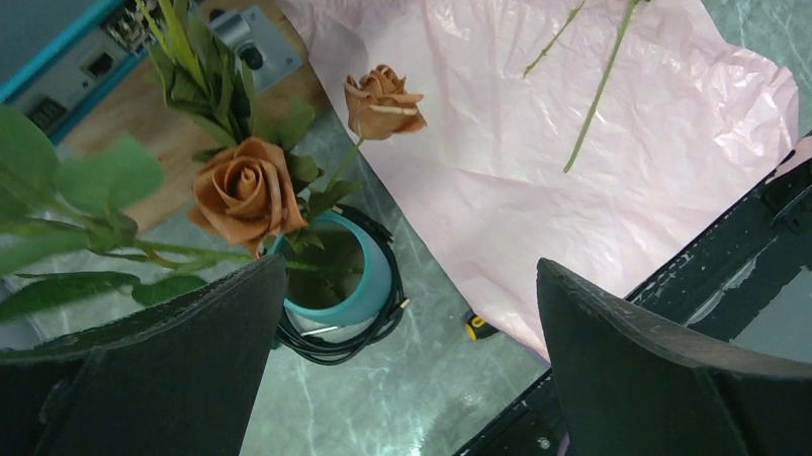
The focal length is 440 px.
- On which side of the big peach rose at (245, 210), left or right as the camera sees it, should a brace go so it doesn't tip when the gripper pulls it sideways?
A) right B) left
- A
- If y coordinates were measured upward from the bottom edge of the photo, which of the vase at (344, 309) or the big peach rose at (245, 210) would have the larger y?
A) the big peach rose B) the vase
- A
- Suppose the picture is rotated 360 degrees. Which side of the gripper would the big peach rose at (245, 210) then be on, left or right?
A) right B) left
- B
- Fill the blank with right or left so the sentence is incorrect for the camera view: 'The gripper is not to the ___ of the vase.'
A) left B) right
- B
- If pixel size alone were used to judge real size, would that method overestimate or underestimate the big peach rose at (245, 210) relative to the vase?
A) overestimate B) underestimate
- A
